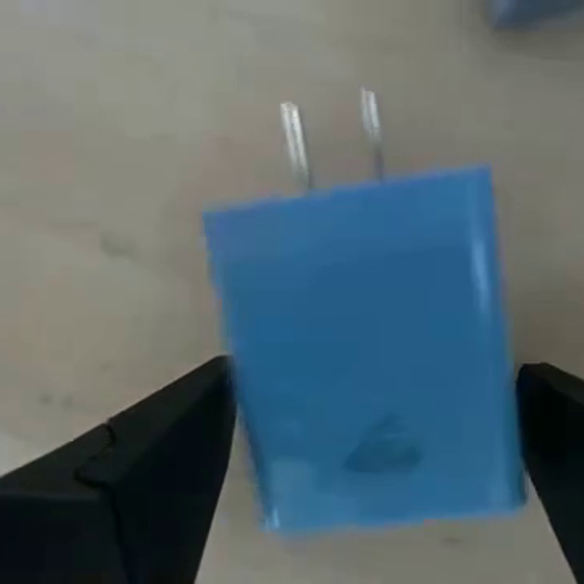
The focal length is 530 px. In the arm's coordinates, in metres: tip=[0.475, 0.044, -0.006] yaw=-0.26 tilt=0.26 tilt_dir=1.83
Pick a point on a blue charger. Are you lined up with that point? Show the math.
Blue charger: at (365, 351)
Where the gripper would land: (381, 377)
Error right in the image: about -0.003 m
Error up in the image: about 0.011 m
Image right, in the arm's axes = (cos(yaw), sin(yaw)) = (cos(-0.26), sin(-0.26)) = (0.966, -0.257)
Image up, in the arm's axes = (-sin(yaw), cos(yaw)) = (0.257, 0.966)
Move = error right * image right + error up * image up = -0.003 * (0.966, -0.257) + 0.011 * (0.257, 0.966) = (0.000, 0.011) m
Goal = tip + move = (0.475, 0.044) + (0.000, 0.011) = (0.475, 0.055) m
Length of the move = sqrt(0.000^2 + 0.011^2) = 0.011 m
Lined up (within 0.02 m)? 0.011 < 0.02, so yes
